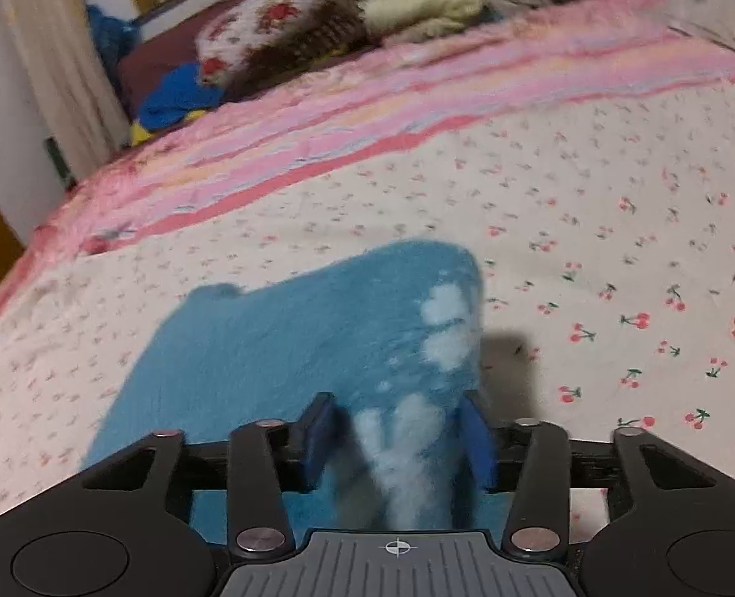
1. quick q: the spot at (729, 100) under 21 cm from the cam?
no
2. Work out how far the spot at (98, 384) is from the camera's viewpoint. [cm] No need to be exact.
37 cm
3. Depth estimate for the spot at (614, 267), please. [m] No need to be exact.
0.26 m
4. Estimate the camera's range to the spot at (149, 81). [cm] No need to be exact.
182 cm
